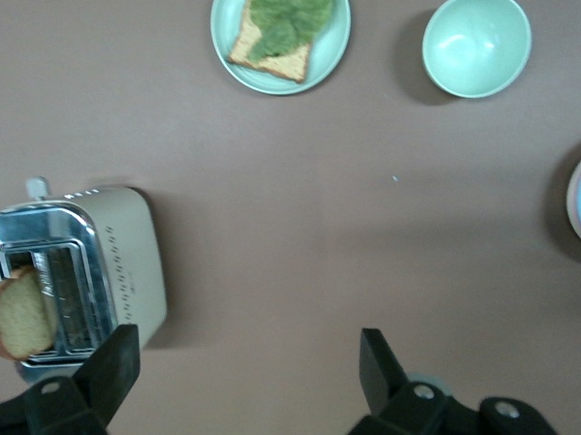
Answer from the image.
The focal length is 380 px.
Operator: my fingertips and the toaster at 88,240: how far apart? I need it in inches. Number only.
Robot: 14.1
